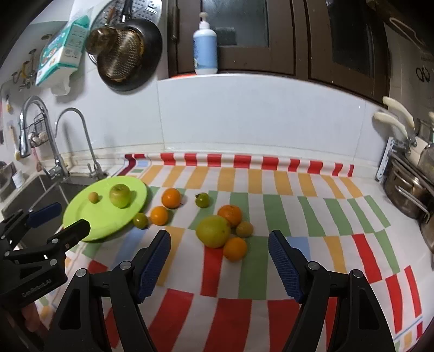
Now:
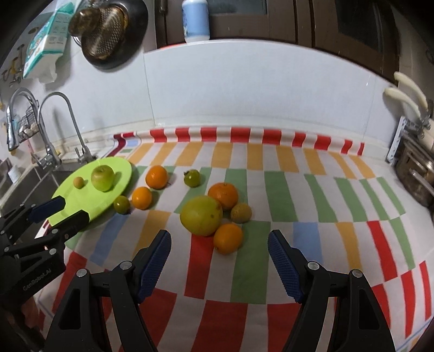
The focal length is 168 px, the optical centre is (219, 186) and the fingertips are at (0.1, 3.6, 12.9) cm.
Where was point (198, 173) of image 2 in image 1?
[207, 195]
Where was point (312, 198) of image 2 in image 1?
[304, 217]
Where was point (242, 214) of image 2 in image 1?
[245, 231]
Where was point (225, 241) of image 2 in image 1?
[233, 251]
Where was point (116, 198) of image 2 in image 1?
[135, 215]
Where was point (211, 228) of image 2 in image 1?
[221, 241]
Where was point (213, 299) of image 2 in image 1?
[224, 297]
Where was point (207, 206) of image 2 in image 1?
[219, 223]
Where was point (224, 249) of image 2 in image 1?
[232, 257]
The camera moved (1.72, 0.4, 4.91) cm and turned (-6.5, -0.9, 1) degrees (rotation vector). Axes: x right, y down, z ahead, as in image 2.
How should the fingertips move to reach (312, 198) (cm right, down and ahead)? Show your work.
Same point in image 1: (304, 217)
Lens distortion: too large to triangulate
Estimated depth ≈ 24.0 cm
Right of the camera ≈ 15.1 cm
Down from the camera ≈ 2.0 cm
From the fingertips = (right, down, depth) - fingertips = (15.1, 2.0, 24.0) - (0.1, 3.6, 12.9) = (15.0, -1.6, 11.1) cm
Would the fingertips close on that exact spot? no
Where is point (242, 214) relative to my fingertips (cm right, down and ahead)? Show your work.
Same point in image 1: (245, 231)
Lens distortion: small
Without the rotation = (245, 231) rotated by (6.5, 0.9, -1) degrees = (248, 211)
Shift in x = 248 - 242 = 6 px, too small to triangulate
Estimated depth ≈ 20.4 cm
Right of the camera = (x - centre x) × depth / focal length = (242 - 219) × 20.4 / 168 = 2.8 cm
Down from the camera = (y - centre y) × depth / focal length = (214 - 186) × 20.4 / 168 = 3.4 cm
From the fingertips = (right, down, depth) - fingertips = (2.8, 3.4, 20.4) - (0.1, 3.6, 12.9) = (2.7, -0.2, 7.5) cm
Would the fingertips close on that exact spot? no
